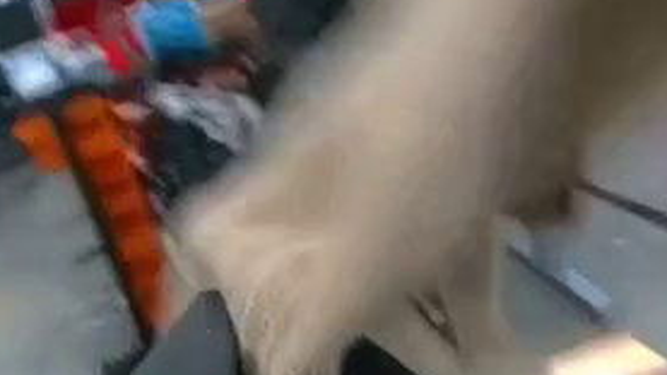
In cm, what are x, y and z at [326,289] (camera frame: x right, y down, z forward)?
(-0.1, 1.2, 8.9)

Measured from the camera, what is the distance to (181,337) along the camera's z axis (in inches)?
3.38

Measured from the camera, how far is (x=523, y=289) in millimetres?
2925

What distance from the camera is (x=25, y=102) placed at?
2.71 m

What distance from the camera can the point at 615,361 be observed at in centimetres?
95.2

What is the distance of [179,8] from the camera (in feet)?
7.21

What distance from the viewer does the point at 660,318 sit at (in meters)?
2.56

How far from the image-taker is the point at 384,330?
0.09 meters

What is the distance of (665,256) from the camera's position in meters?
2.90

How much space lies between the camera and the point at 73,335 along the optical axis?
352.7 centimetres

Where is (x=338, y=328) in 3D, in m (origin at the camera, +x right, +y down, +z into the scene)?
(0.000, 0.015, 0.087)

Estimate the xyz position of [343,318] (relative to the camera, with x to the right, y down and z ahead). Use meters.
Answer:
(0.001, 0.014, 0.087)
